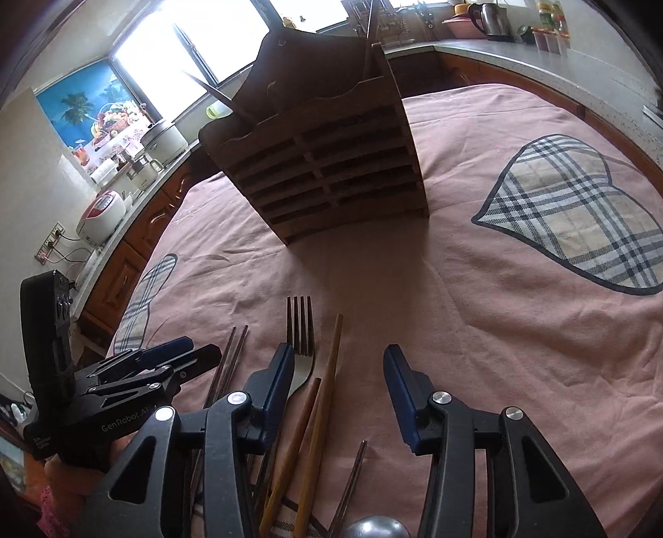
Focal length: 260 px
[request] distance camera the spot at (249, 293)
Report lengths in centimetres. Digits only.
[reply] 22.4
[request] distance camera the spot at (168, 460)
Report lengths in centimetres. Digits only.
[reply] 4.5
[request] distance camera the spot at (373, 420)
Report lengths in centimetres. Digits only.
[reply] 12.1
[request] distance camera the spot at (121, 276)
Report lengths in centimetres. Digits only.
[reply] 79.1
